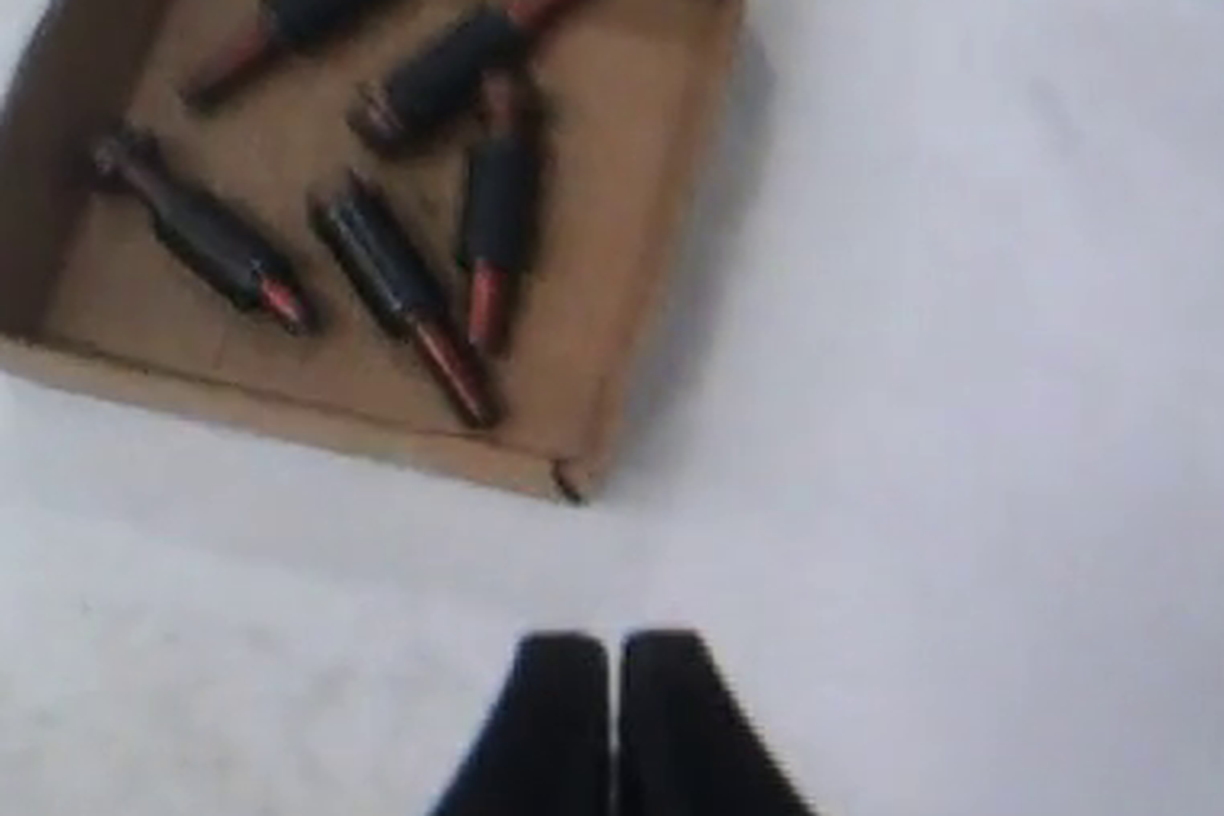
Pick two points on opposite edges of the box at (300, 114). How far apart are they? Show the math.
True span ≈ 17.5 cm
Opposite edges: (26, 51), (690, 204)
Span in the image = √((690 − 26)² + (204 − 51)²) = 681 px
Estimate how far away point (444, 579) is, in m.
0.37
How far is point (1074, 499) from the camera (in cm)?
36.4
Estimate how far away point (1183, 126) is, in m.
0.39
